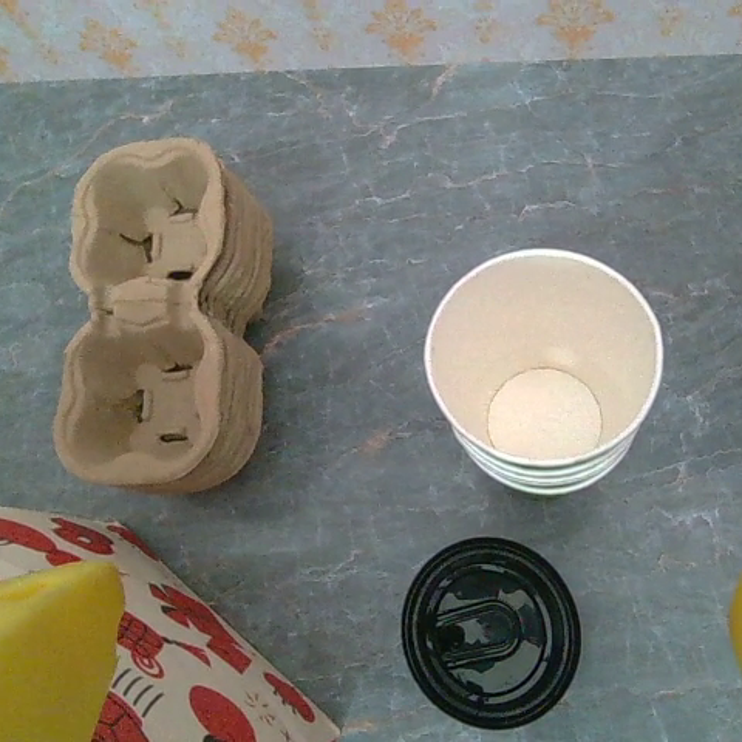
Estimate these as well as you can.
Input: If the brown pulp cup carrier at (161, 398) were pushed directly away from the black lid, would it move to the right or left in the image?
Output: left
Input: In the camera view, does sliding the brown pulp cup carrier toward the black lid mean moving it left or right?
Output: right
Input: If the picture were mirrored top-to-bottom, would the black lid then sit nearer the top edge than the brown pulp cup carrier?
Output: yes
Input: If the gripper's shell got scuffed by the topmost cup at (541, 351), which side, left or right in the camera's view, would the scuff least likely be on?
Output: left
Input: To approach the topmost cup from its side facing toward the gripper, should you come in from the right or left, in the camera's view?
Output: left
